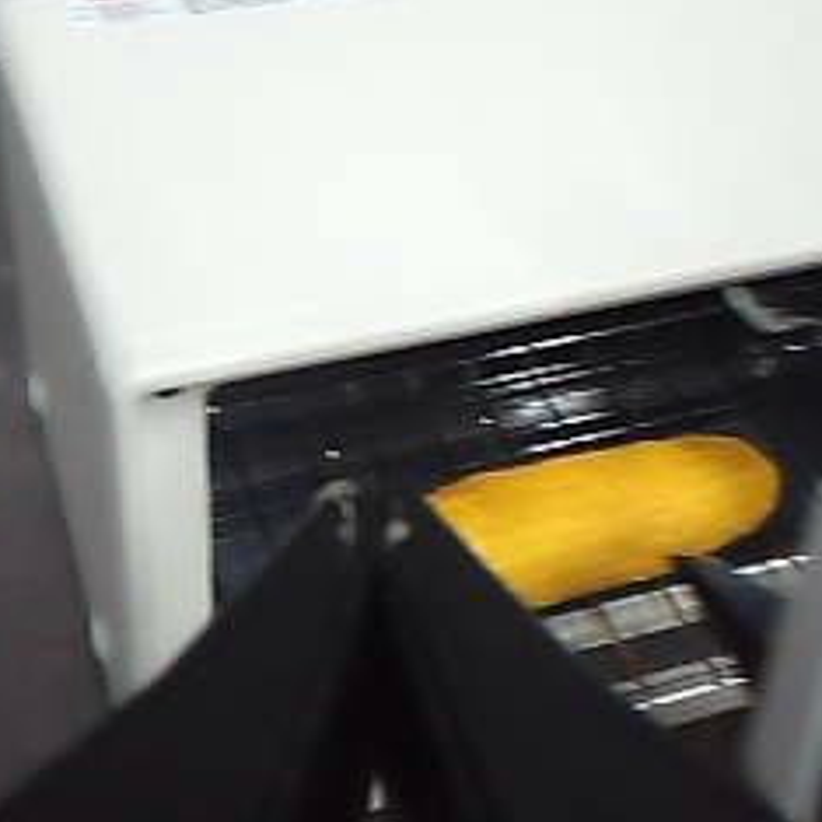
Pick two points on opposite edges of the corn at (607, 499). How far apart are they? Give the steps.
True span: about 4.2 cm
Edge pixels: (598, 452), (625, 586)
Span in the image = sqrt((625 - 598)^2 + (586 - 452)^2) = 137 px
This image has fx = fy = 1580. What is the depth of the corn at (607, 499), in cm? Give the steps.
Distance = focal length * true span / span in the image = 1580 * 4.2 / 137 = 48.4 cm
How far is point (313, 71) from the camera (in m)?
0.505
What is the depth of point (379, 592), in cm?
10.9
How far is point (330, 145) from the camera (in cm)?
47.2
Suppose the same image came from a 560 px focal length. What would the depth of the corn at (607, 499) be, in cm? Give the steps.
Distance = focal length * true span / span in the image = 560 * 4.2 / 137 = 17.2 cm
